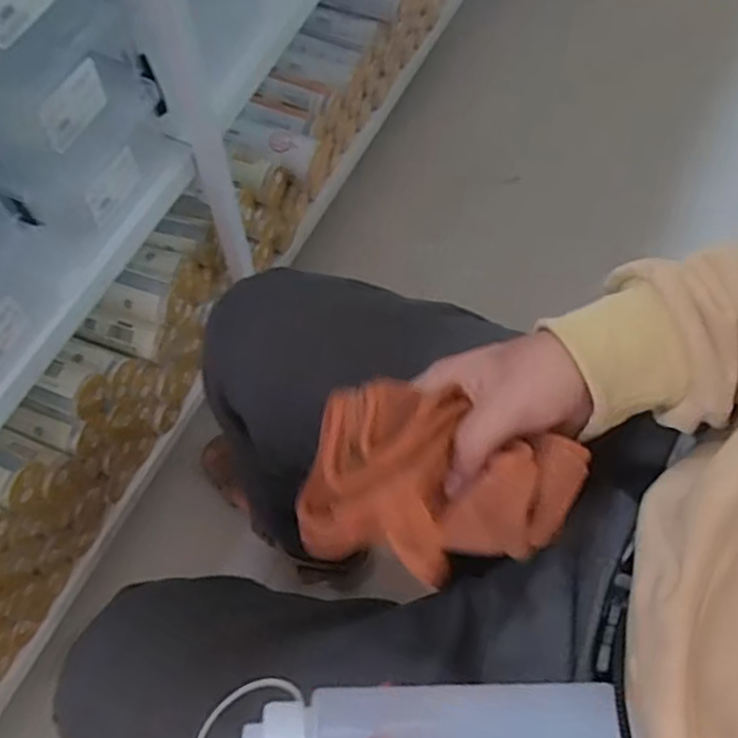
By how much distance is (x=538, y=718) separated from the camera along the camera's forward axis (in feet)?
1.093

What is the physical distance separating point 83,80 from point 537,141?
4.359 feet

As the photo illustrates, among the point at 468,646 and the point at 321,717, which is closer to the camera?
the point at 321,717

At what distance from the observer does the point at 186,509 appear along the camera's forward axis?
88.7 cm

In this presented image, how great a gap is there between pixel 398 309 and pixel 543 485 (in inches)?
7.53

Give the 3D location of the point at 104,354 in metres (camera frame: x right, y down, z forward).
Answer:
(-0.263, -0.014, 0.690)

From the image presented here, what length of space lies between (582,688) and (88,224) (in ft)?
1.575

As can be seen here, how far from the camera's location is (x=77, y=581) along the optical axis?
2.633 ft

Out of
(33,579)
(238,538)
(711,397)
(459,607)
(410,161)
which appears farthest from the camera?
(410,161)

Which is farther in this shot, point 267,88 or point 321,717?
point 267,88

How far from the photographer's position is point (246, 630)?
40.1 cm

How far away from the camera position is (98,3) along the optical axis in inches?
19.98

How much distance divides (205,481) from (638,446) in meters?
0.600

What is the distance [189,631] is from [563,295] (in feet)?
5.483

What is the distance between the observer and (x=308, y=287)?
1.590 feet

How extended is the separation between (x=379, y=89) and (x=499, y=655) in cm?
87.6

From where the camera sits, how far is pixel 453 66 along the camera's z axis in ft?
4.813

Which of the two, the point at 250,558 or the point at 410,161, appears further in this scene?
the point at 410,161

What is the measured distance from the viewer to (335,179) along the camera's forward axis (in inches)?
40.36

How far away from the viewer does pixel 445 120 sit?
153.4 cm

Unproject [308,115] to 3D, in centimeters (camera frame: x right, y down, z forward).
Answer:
(-7.5, -31.1, 87.0)

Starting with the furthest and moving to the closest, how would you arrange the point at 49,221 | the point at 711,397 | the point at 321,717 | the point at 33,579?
the point at 33,579, the point at 49,221, the point at 711,397, the point at 321,717

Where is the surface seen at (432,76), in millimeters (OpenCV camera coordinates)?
(129, -600, 1467)
